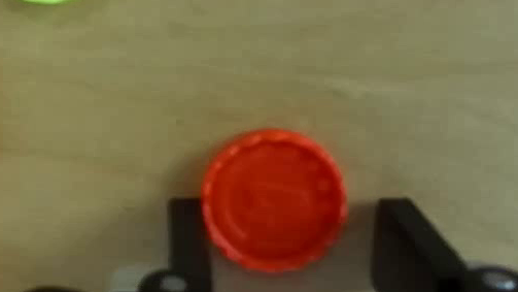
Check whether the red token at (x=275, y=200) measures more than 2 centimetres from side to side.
Yes.
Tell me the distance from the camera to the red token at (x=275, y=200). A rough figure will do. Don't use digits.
Seventeen centimetres.
